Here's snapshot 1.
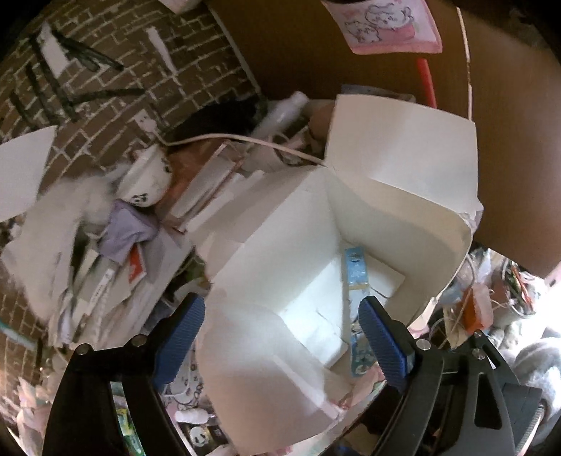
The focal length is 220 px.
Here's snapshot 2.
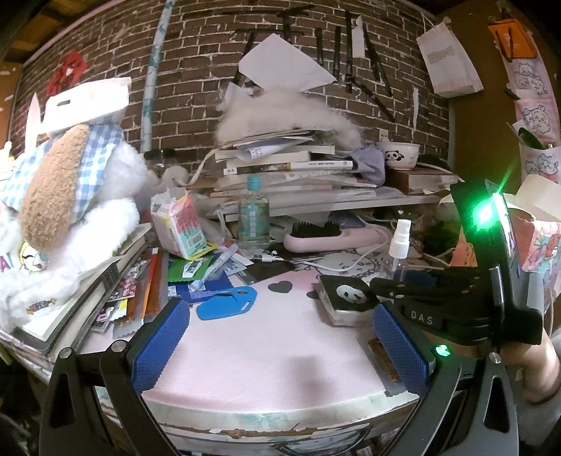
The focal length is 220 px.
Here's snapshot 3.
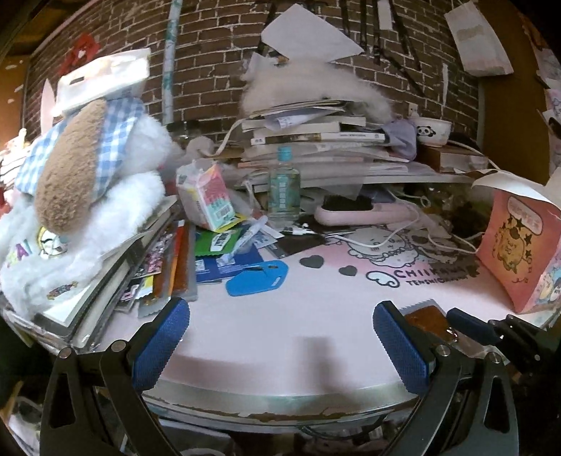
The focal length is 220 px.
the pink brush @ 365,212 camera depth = 12.7 inches
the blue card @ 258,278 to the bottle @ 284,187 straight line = 6.5 inches
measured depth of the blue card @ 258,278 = 8.7 inches
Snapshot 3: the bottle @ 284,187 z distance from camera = 13.3 inches
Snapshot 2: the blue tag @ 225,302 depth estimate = 8.6 inches
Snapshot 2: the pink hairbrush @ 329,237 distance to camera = 13.5 inches
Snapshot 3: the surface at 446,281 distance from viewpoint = 8.2 inches
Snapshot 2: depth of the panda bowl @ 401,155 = 16.6 inches
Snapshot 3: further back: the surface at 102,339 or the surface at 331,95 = the surface at 331,95
